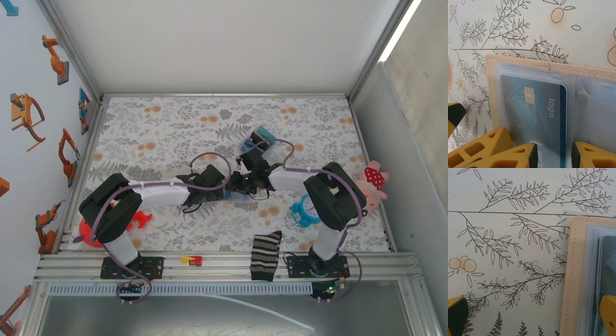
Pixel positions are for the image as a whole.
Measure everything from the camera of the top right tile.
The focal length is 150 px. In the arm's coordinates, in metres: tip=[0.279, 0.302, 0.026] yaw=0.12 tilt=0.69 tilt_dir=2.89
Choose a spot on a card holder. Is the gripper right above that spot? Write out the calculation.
Card holder: at (600, 74)
Spot straight below the gripper: (564, 142)
Gap right in the picture ~ 0.021 m
Gap up in the picture ~ 0.046 m
Picture right, in the arm's axes = (cos(yaw), sin(yaw)) = (cos(0.12), sin(0.12)) = (0.993, 0.120)
Picture up, in the arm's axes = (-sin(yaw), cos(yaw)) = (-0.120, 0.993)
Move = gap right * picture right + gap up * picture up = 0.021 * (0.993, 0.120) + 0.046 * (-0.120, 0.993) = (0.015, 0.048) m
Goal = tip + move = (0.279, 0.302) + (0.015, 0.048) = (0.294, 0.350) m
Distance to move = sqrt(0.015**2 + 0.048**2) = 0.050 m
Lined up (within 0.02 m)? 0.050 >= 0.02, so no
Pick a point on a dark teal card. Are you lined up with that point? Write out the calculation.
Dark teal card: at (534, 109)
Spot straight below the gripper: (564, 142)
Gap right in the picture ~ -0.024 m
Gap up in the picture ~ 0.018 m
Picture right, in the arm's axes = (cos(yaw), sin(yaw)) = (cos(0.12), sin(0.12)) = (0.993, 0.120)
Picture up, in the arm's axes = (-sin(yaw), cos(yaw)) = (-0.120, 0.993)
Move = gap right * picture right + gap up * picture up = -0.024 * (0.993, 0.120) + 0.018 * (-0.120, 0.993) = (-0.026, 0.015) m
Goal = tip + move = (0.279, 0.302) + (-0.026, 0.015) = (0.253, 0.317) m
Distance to move = sqrt((-0.026)**2 + 0.015**2) = 0.030 m
Lined up (within 0.02 m)? 0.030 >= 0.02, so no
